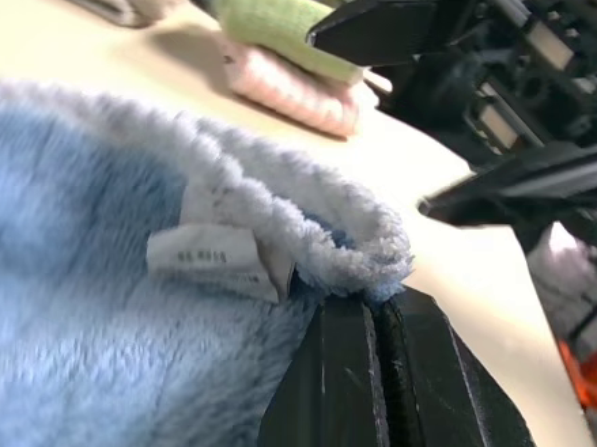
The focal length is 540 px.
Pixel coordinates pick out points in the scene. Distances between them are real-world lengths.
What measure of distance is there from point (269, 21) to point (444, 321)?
40.6 cm

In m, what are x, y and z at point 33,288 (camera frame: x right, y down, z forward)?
(-0.053, 0.013, 0.109)

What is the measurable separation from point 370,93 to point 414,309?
0.45 metres

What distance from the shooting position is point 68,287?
0.11 m

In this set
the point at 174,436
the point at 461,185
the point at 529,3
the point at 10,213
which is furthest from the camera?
the point at 529,3

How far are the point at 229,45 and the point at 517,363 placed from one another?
0.32m

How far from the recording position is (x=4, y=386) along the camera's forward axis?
0.299 ft

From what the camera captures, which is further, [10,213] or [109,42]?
[109,42]

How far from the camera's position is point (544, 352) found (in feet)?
1.14

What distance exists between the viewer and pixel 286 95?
0.45m

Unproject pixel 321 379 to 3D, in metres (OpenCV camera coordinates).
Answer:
(0.003, 0.020, 0.066)

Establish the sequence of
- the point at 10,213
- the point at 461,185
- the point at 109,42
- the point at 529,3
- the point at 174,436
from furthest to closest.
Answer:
1. the point at 109,42
2. the point at 529,3
3. the point at 461,185
4. the point at 10,213
5. the point at 174,436

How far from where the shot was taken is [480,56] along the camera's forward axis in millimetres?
206

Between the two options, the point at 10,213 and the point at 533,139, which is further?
the point at 533,139

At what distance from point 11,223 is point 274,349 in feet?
0.20

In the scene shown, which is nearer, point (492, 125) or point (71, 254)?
point (71, 254)

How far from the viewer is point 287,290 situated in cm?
9.5

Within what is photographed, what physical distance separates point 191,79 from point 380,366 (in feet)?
1.39

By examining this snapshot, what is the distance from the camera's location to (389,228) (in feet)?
0.29

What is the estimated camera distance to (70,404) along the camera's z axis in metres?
0.09

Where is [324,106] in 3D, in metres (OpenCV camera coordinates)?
(0.022, -0.100, 0.467)

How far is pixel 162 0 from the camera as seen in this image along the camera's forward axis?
48.4 centimetres

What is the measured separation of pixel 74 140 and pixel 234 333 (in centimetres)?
5.3
